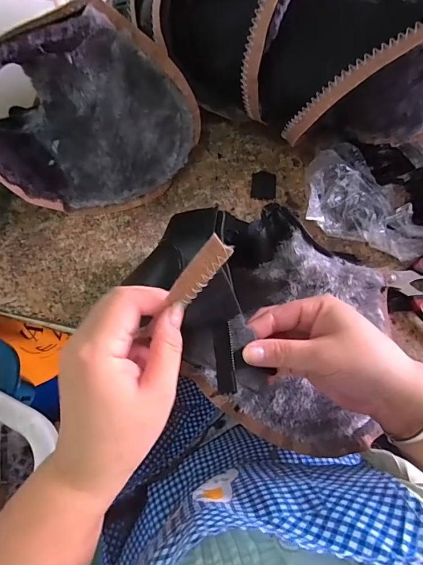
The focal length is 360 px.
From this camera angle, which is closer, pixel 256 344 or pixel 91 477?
pixel 91 477

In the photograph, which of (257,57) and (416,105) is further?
(416,105)

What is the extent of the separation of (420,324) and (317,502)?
22.5 centimetres

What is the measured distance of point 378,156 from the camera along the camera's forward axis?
1.417 ft

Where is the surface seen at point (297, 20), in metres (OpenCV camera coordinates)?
(0.083, -0.253, 0.347)

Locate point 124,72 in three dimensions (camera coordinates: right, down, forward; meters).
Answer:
(-0.088, -0.212, 0.364)

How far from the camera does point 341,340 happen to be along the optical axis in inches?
9.45

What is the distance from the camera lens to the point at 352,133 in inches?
16.99

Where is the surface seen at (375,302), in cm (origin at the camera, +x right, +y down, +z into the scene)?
(16.0, 1.9, 35.1)

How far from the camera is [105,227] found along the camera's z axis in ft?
1.338

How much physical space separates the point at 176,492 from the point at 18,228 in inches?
13.24

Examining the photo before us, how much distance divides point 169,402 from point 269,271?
168mm

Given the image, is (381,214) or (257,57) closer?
(257,57)

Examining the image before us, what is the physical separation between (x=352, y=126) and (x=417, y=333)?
0.247 metres

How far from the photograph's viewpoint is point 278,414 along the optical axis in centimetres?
31.2

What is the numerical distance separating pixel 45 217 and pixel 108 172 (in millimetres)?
91

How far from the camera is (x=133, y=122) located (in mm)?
382

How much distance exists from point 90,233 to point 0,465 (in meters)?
0.259

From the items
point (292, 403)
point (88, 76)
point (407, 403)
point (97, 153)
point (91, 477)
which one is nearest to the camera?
point (91, 477)

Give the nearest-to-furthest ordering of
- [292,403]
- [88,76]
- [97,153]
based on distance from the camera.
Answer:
[292,403] → [88,76] → [97,153]

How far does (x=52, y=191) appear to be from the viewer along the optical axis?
392 mm

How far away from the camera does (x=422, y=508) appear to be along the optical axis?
7.63 inches

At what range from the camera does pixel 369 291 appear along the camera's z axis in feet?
1.131
